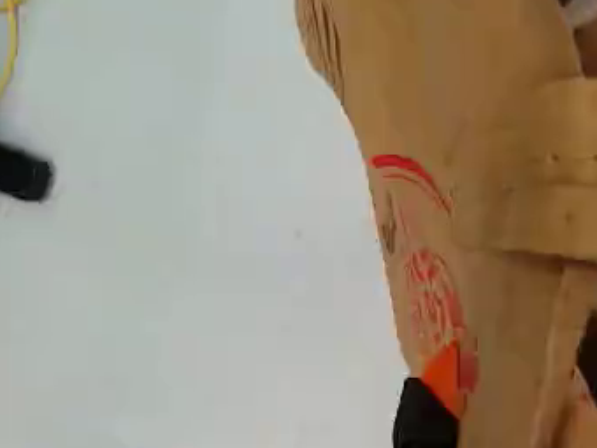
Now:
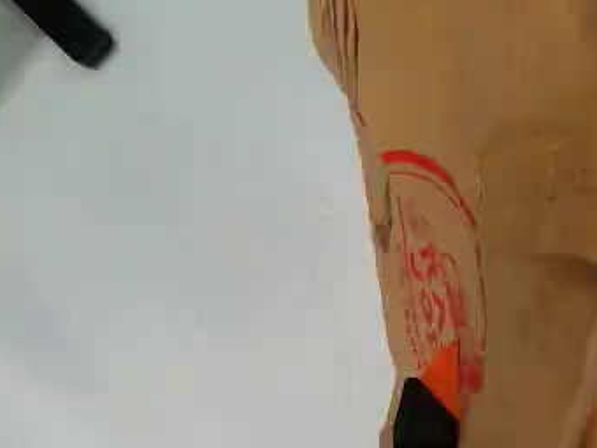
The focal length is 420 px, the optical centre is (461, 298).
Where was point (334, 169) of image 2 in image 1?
[302, 199]
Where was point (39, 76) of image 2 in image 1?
[3, 229]
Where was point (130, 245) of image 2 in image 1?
[149, 355]
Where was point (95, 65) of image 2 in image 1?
[45, 197]
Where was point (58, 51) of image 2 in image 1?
[9, 199]
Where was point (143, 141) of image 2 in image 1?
[116, 251]
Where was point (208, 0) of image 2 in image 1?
[113, 83]
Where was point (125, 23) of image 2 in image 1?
[52, 143]
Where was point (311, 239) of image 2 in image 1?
[310, 281]
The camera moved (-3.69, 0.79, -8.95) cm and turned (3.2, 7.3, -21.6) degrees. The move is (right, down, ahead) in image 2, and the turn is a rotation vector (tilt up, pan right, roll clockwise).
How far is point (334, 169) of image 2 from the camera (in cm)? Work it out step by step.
Match in image 1: (302, 199)
Lens distortion: small
Corrected for the turn = (302, 199) rotated by (-3.2, -7.3, 21.6) degrees = (288, 155)
Parallax in x = 288 - 334 = -46 px
Pixels from centre = 288 - 461 = -173 px
Depth = (focal length * move right - pixels from centre * move ahead) / parallax = (420 * (-3.69) - (-173) * (-8.95)) / (-46) = (-1549.8 - 1548.35) / (-46) = -3098.15 / (-46) = 67.4 cm
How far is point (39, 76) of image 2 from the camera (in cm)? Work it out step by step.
Match in image 1: (3, 229)
Lens distortion: too large to triangulate
Depth ~ 66.3 cm
